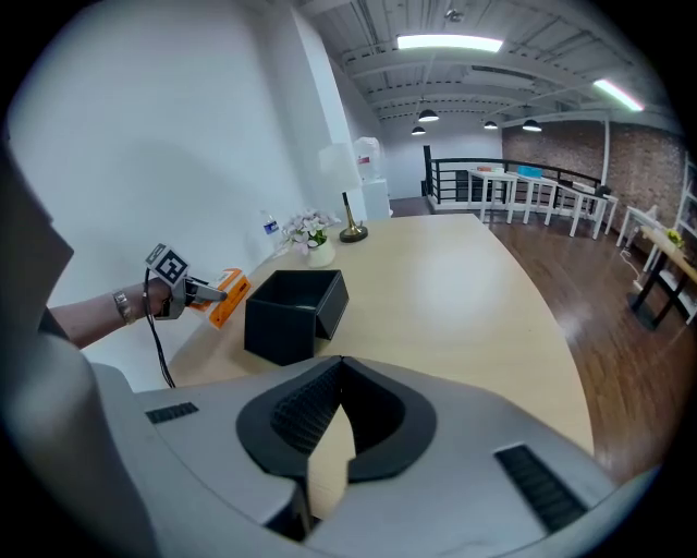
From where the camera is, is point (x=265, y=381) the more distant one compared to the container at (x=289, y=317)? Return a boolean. false
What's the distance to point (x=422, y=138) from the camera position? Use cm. The camera is 385.6 cm from point (x=422, y=138).
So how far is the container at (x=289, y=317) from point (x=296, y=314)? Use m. Close to 0.020 m.
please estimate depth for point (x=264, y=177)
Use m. It's 0.718 m away.
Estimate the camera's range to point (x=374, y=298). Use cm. Around 39.6 cm.
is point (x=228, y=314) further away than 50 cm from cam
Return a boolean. false
